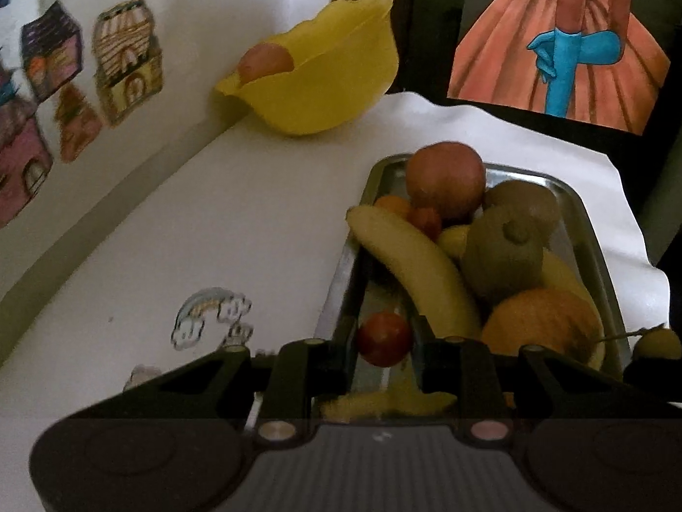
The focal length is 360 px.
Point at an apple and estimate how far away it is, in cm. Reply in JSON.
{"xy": [446, 180], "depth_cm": 26.7}
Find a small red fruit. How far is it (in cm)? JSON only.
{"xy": [384, 339], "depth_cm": 14.1}
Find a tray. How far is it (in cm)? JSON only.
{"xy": [598, 261], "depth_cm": 25.1}
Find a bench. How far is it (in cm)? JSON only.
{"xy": [210, 241], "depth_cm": 25.7}
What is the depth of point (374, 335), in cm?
14.2
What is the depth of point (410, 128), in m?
0.42
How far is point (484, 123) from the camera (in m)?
0.45
